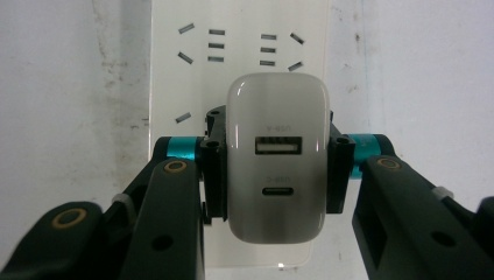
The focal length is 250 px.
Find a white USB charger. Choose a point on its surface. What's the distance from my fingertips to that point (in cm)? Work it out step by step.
Where the fingertips would meet: pixel (266, 159), depth ≈ 11.2 cm
White USB charger: pixel (275, 158), depth ≈ 8.0 cm
Ahead = object depth − fingertip depth = 8.0 − 11.2 = -3.2 cm
Right of the fingertips ≈ 0.0 cm
Down from the fingertips ≈ -0.3 cm
Distance = √(ahead² + right² + down²) = √((-3.2)² + 0.0² + (-0.3)²) = 3.2 cm
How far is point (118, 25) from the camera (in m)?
0.142
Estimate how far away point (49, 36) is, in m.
0.139
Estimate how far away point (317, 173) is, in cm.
8.1
